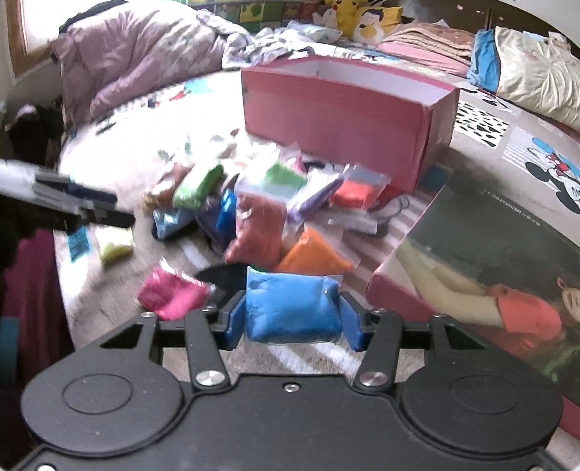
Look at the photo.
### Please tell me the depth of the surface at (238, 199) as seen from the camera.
about 198 millimeters

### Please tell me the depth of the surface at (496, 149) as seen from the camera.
about 405 millimeters

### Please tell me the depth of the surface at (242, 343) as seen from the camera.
about 185 millimeters

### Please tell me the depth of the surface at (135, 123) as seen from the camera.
about 508 millimeters

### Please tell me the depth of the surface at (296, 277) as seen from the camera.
about 132 millimeters

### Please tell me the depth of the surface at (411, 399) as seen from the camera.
about 47 millimeters

